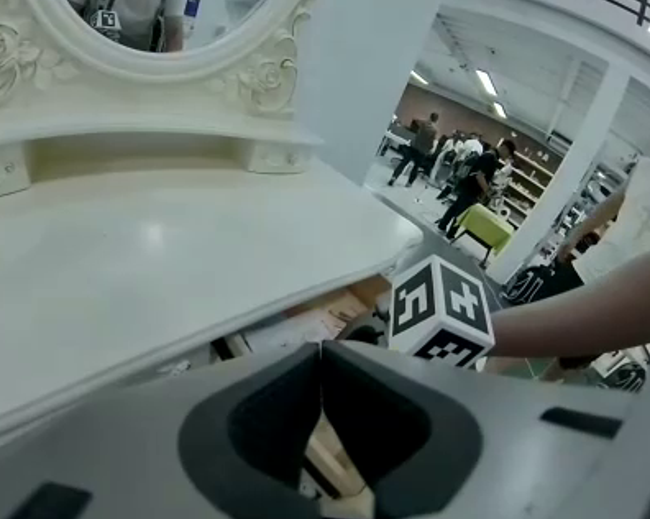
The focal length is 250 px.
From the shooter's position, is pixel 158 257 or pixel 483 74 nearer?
pixel 158 257

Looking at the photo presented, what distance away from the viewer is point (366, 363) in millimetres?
90

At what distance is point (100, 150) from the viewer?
306 millimetres

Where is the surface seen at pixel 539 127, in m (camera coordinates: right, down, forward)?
(4.237, -2.402, 3.541)

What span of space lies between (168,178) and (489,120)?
18.034 ft

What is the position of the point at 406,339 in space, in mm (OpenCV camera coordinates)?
(63, 63, 190)

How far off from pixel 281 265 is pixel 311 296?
5.4 cm

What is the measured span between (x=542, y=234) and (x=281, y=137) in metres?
2.607

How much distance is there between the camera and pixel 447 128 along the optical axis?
4.234 metres

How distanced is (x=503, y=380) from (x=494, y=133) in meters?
5.553

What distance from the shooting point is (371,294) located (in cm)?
51.0

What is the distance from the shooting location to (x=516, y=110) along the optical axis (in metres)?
3.540

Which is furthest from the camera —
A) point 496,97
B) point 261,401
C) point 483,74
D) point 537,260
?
point 496,97

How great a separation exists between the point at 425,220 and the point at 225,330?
3.471 meters

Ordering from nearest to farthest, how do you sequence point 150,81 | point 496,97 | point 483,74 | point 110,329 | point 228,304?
1. point 110,329
2. point 228,304
3. point 150,81
4. point 483,74
5. point 496,97

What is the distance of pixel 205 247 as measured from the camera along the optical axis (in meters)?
0.287

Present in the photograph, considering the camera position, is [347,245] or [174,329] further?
[347,245]

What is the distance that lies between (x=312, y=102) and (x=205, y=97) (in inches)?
11.99

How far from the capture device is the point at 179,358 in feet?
0.803

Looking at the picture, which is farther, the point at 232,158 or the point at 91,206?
the point at 232,158

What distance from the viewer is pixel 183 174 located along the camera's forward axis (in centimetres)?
38.1

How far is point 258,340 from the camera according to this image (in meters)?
0.363

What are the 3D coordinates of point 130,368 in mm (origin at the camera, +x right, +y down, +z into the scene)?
(-154, 94, 165)
